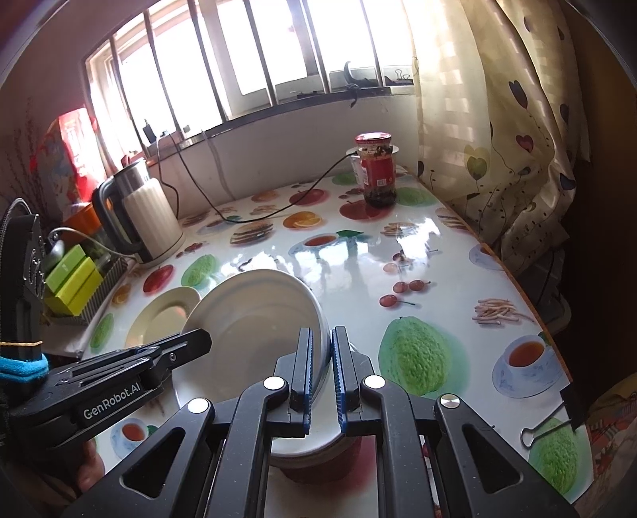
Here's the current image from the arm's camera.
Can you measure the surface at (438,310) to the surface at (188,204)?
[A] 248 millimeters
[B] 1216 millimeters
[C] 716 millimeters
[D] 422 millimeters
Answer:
C
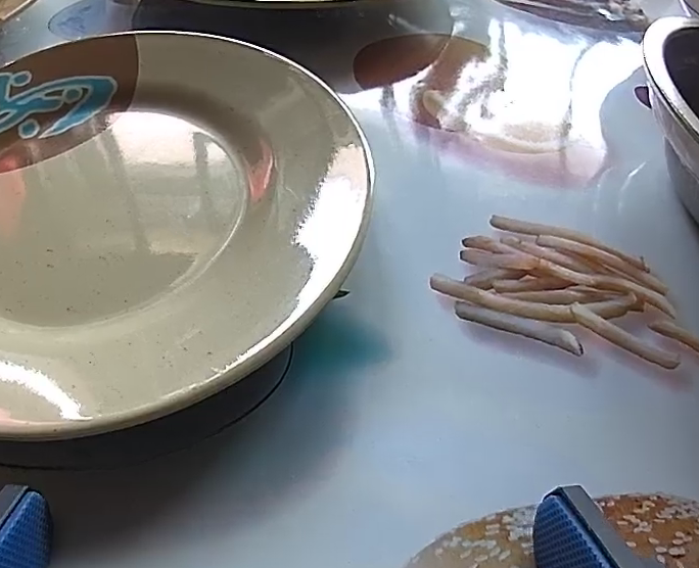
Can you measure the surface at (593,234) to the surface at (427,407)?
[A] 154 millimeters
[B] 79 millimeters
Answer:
B
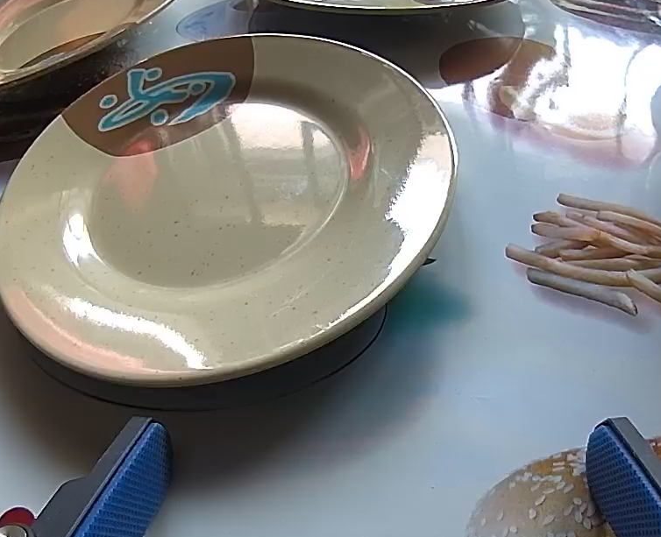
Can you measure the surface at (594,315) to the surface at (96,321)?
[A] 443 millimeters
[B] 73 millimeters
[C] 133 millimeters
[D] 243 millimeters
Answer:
C
